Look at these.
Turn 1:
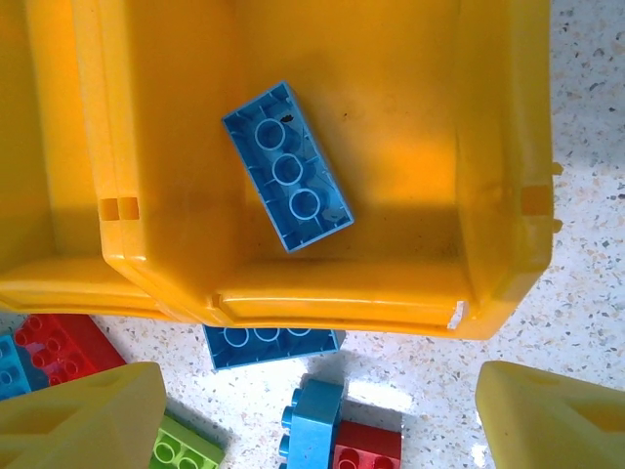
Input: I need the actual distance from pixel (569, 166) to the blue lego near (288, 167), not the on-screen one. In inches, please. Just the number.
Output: 4.6
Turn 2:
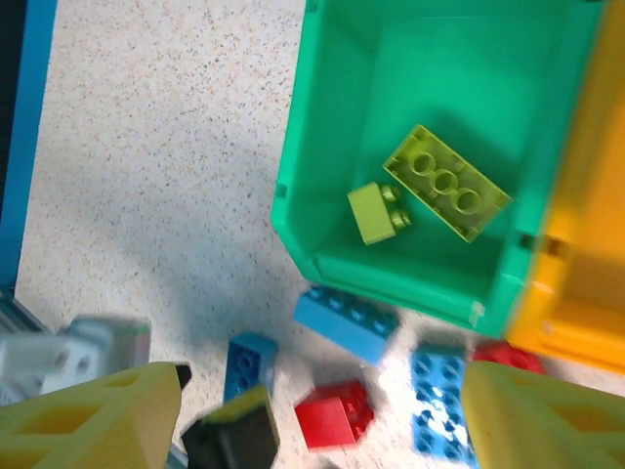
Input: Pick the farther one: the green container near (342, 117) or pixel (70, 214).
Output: pixel (70, 214)
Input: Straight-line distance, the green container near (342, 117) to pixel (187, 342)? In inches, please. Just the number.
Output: 9.7
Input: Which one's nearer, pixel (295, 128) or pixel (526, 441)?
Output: pixel (526, 441)
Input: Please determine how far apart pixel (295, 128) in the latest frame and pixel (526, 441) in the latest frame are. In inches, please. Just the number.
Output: 6.3
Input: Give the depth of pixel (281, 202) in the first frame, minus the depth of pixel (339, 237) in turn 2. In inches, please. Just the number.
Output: -3.2
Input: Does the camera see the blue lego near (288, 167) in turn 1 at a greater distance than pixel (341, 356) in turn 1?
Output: no
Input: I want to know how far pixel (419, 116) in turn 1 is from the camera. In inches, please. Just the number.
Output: 6.5
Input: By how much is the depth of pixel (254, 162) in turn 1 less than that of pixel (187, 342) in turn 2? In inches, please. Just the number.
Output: 7.3
